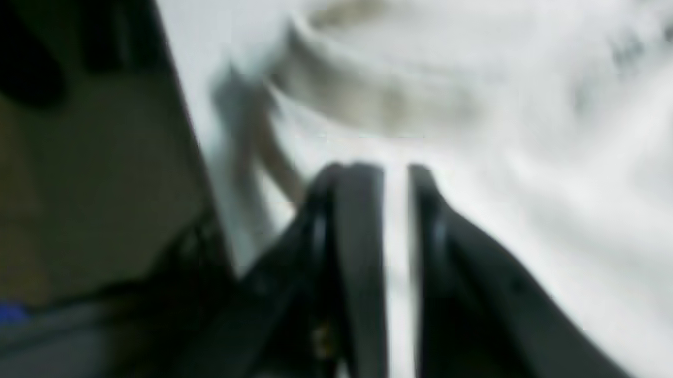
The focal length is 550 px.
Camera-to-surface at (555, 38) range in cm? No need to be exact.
The distance between the lens and the surface at (555, 38) is 17 cm.

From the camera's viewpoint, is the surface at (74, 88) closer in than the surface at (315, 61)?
no

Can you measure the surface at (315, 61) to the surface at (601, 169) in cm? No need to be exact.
As the crow flies, the surface at (315, 61) to the surface at (601, 169) is 9 cm.

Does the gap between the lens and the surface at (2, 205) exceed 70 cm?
yes

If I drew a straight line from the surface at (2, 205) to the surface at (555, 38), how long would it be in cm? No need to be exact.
The distance separating the surface at (2, 205) and the surface at (555, 38) is roughly 97 cm.

